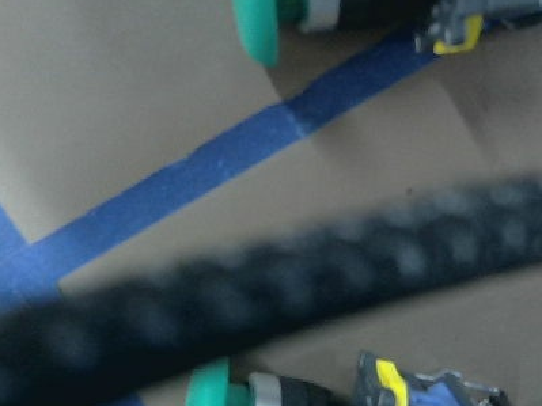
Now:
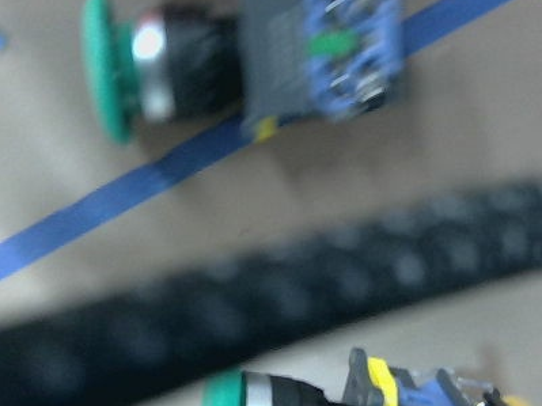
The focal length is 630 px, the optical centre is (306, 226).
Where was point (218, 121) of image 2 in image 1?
[381, 36]
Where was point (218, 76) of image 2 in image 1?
out of view
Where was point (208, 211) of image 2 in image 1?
[360, 164]
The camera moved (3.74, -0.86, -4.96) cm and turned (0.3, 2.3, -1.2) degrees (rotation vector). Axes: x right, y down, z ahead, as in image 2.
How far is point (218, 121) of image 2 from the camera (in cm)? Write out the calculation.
Same point in image 1: (381, 36)
Lens distortion: small
Corrected for the turn = (381, 36) rotated by (-0.3, -2.3, 1.2) degrees = (359, 42)
Disparity in x = 359 - 218 = 141 px
Pixels from centre = 359 - 306 = 53 px
Depth = (focal length * move right - pixels from centre * move ahead) / disparity = (630 * 3.74 - 53 * (-4.96)) / 141 = (2356.2 - (-262.88)) / 141 = 2619.08 / 141 = 18.6 cm
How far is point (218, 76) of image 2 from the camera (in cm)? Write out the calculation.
Same point in image 1: out of view, so can't triangulate
Depth by eye ≈ 15.9 cm
